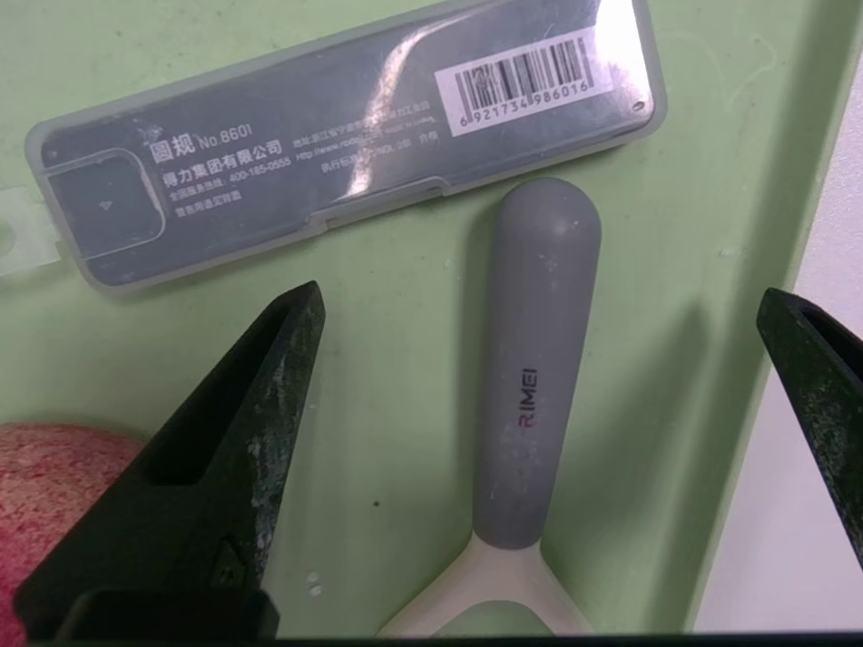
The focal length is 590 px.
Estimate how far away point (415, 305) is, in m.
0.14
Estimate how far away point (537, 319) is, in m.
0.12
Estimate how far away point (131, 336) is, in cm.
13.8
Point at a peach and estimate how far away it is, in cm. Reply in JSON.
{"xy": [3, 520], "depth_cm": 9.4}
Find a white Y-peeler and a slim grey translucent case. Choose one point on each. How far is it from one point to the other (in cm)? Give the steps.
White Y-peeler: pixel (534, 375), depth: about 12.4 cm
Slim grey translucent case: pixel (348, 140), depth: about 11.7 cm
Offset across the image: about 6.1 cm
Depth offset = 12.4 - 11.7 = 0.7 cm
Straight-line distance = sqrt(offset across the image^2 + depth offset^2) = sqrt(6.1^2 + 0.7^2) = 6.1 cm
